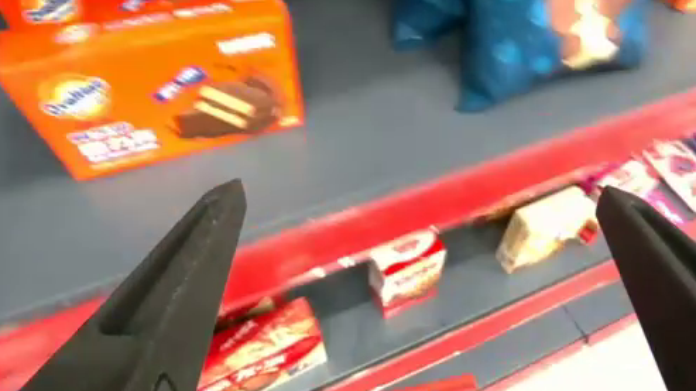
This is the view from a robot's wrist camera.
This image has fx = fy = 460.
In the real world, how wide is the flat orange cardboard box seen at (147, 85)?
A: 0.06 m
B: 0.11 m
B
